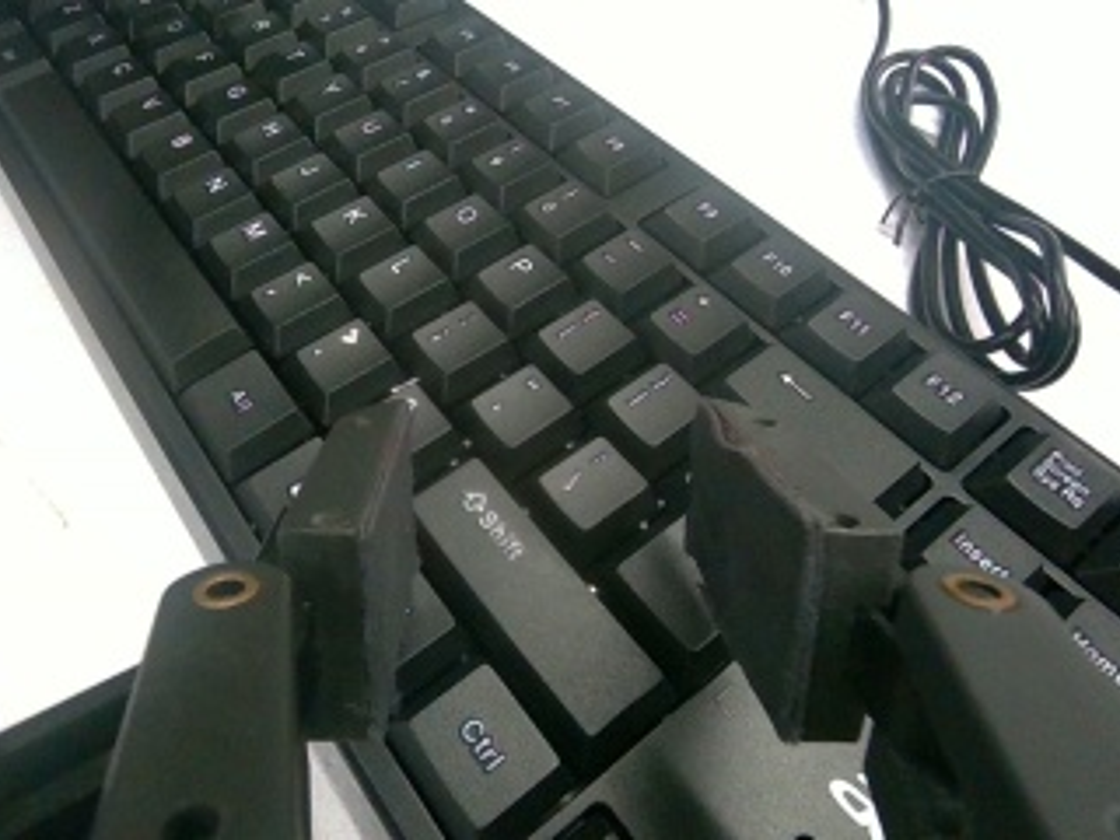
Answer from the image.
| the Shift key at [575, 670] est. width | 16 millimeters |
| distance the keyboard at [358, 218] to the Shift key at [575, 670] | 100 millimeters |
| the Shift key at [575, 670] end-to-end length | 46 millimeters |
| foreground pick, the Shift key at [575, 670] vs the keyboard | The Shift key |
